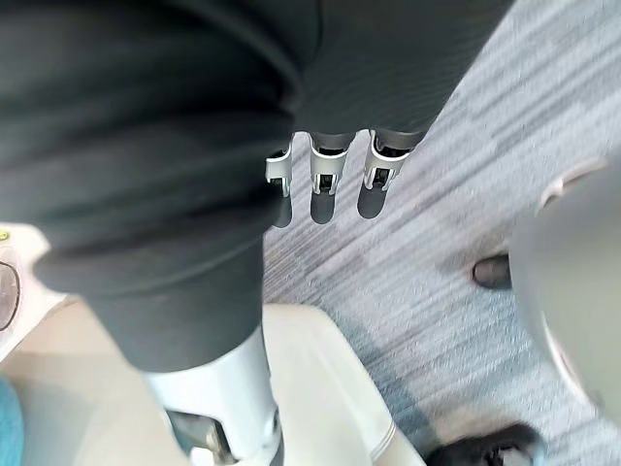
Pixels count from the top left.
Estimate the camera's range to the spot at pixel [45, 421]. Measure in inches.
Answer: 6.2
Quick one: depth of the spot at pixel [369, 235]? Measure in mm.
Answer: 600
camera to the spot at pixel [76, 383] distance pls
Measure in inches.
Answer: 6.9
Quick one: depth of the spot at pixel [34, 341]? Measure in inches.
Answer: 7.3
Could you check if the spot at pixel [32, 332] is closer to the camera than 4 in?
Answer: No
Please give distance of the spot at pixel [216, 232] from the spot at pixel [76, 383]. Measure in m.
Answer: 0.189
